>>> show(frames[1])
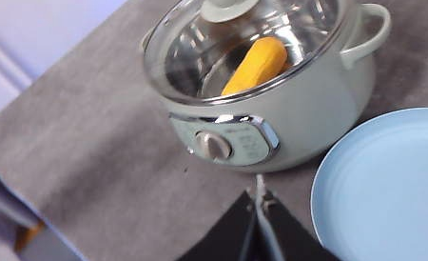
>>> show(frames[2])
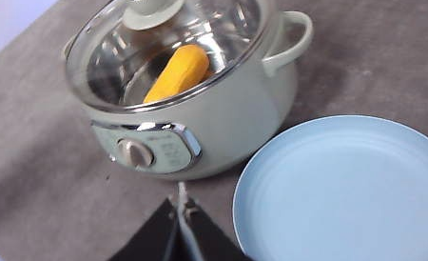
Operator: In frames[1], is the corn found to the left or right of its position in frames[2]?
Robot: right
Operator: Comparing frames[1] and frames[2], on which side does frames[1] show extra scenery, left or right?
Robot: left
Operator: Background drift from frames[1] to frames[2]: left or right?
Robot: left
